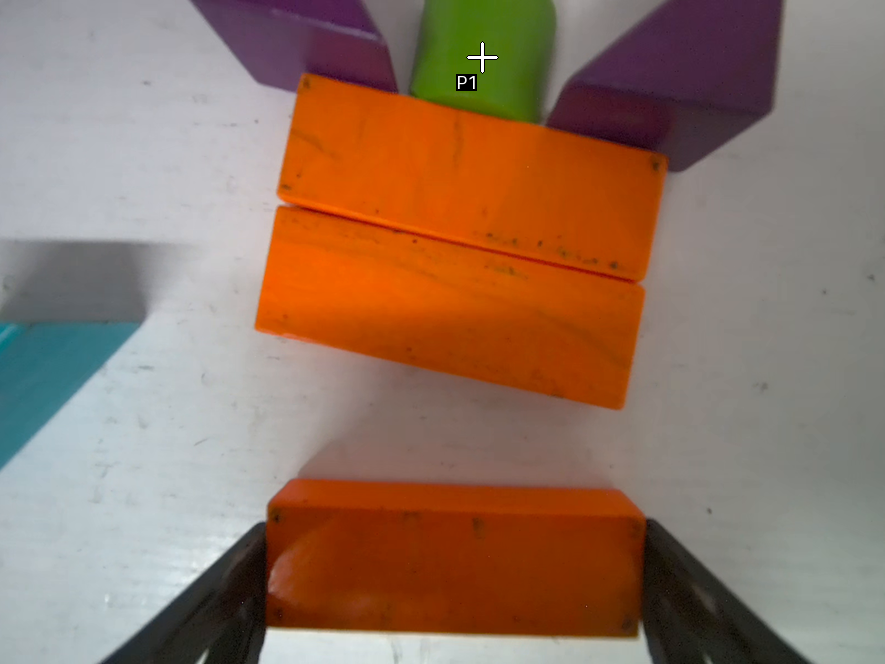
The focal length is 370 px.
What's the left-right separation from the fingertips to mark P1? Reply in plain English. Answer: It comes to 0.005 meters to the right.
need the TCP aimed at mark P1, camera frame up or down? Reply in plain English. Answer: Shift up, then it points at mark P1.
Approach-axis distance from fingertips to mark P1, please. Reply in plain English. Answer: I'd say 0.042 meters.
